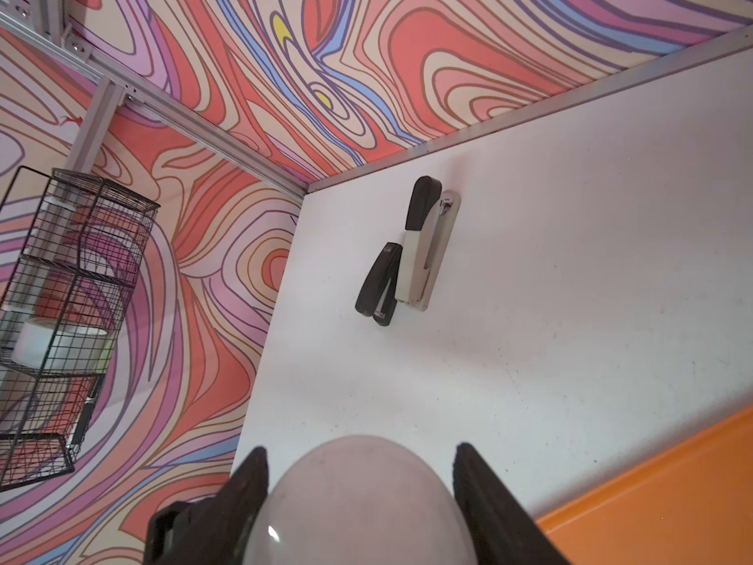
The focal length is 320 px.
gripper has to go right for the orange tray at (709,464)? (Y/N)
Y.

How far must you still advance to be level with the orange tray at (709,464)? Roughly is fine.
0.07 meters.

